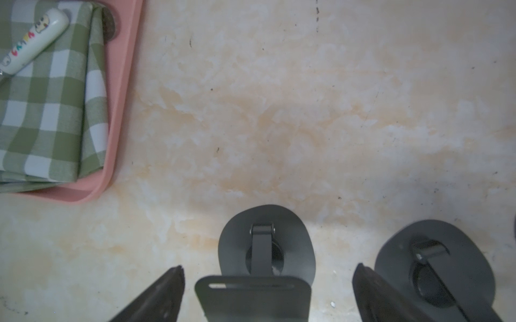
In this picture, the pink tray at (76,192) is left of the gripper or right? left
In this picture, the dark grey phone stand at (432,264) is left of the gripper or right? right
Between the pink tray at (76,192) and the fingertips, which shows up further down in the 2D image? the fingertips
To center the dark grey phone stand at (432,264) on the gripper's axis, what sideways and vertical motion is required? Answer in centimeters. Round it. 12 cm to the right, 2 cm down
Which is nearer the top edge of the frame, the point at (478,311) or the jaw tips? the jaw tips
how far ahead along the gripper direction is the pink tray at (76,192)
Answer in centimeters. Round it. about 8 cm
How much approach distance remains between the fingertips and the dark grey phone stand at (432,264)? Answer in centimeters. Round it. about 2 cm
